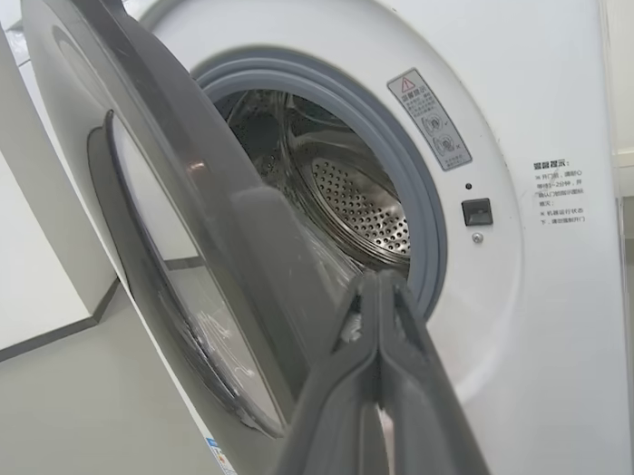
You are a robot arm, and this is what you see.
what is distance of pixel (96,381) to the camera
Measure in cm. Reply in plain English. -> The camera sees pixel (96,381) at a depth of 125.8cm.
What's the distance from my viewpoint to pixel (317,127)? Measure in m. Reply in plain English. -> The depth of pixel (317,127) is 0.710m.
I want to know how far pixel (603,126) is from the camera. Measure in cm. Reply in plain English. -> Pixel (603,126) has a depth from the camera of 24.4cm.
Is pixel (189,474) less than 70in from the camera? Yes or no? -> Yes.
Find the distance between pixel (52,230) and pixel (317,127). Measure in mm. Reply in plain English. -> Between pixel (52,230) and pixel (317,127), the distance is 1235mm.
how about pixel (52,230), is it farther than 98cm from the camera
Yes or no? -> Yes.
